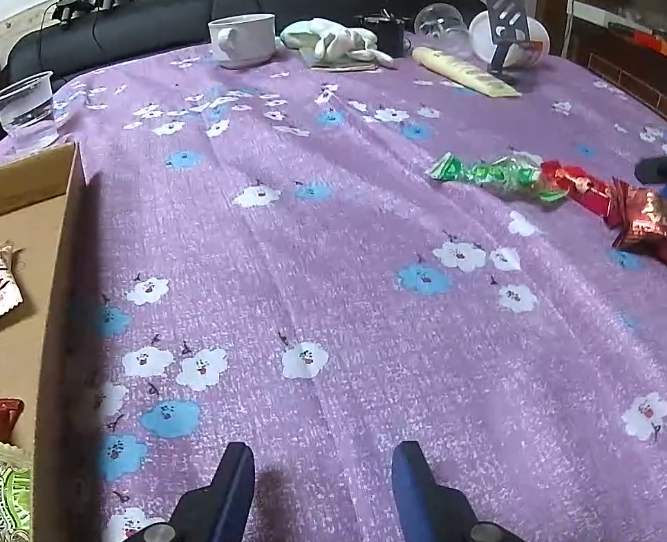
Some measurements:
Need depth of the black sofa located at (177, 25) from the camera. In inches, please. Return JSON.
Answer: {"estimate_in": 48.4}
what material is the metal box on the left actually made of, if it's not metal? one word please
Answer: cardboard
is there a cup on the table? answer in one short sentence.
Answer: yes, there's a white cup near the back.
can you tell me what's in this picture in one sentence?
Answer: a table with a purple flowery cloth has some shiny wrapped sweets on the right, a cardboard box on the left, and a cup and other household bits at the back, with two dark gripper fingers in front.
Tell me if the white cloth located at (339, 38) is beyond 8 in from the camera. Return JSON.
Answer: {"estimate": true}
